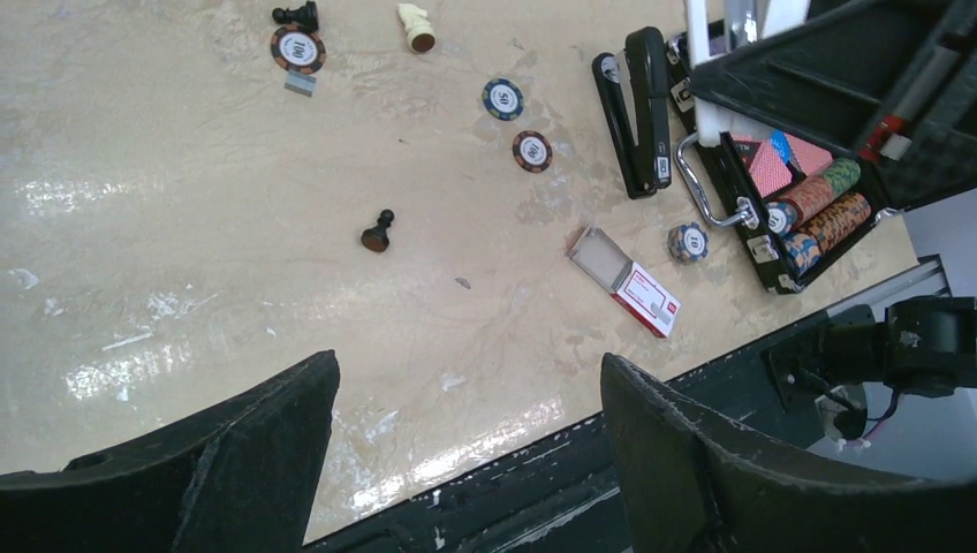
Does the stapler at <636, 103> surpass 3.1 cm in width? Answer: yes
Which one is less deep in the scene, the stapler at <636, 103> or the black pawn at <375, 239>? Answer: the black pawn
